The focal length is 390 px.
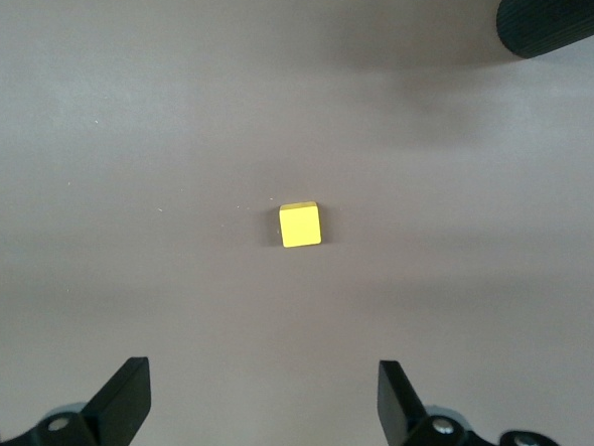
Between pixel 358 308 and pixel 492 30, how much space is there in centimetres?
40.3

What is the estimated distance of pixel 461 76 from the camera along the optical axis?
1.634 feet

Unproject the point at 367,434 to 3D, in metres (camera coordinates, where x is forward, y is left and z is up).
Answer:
(0.608, -0.112, -0.334)

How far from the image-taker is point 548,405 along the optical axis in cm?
59.5

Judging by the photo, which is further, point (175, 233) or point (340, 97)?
point (175, 233)

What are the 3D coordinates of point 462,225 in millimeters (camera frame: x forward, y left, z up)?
(538, -229, -3)

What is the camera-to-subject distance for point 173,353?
582 mm

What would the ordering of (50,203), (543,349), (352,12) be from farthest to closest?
(543,349), (50,203), (352,12)

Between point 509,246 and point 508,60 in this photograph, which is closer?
point 508,60

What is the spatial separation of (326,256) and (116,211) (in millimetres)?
300

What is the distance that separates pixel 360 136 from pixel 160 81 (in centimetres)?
27.0

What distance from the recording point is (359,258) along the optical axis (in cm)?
55.0

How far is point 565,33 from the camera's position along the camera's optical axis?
1.309 feet

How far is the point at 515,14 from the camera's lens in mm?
433

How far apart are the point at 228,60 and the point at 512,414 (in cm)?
66.6

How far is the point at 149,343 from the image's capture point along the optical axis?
57.8cm

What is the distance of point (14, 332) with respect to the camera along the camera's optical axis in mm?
576

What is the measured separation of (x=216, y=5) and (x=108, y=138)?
222mm

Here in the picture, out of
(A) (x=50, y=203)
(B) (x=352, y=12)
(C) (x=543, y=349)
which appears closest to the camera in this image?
(B) (x=352, y=12)

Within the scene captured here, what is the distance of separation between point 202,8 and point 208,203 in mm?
247

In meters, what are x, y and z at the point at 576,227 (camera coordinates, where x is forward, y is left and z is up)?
(0.537, -0.386, -0.006)

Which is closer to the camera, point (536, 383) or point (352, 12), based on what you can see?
point (352, 12)

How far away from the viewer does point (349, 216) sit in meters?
0.54
